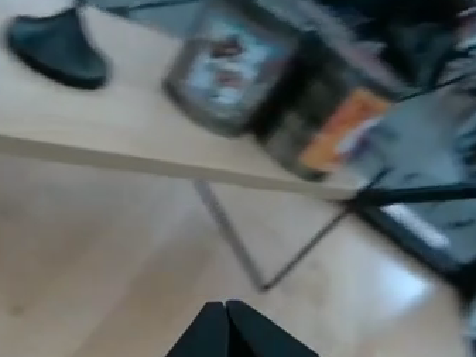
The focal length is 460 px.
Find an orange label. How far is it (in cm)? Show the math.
Pixel: (363, 107)
Edge pixels: (311, 167), (375, 93)
Span in the image = √((375 − 311)² + (167 − 93)²) = 98 px
Real span ≈ 6.4 cm
Distance from the camera = focal length × real span / span in the image = 460 × 6.4 / 98 = 30.0 cm
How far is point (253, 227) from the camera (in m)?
0.560
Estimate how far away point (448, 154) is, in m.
3.709
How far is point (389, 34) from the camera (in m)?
0.494
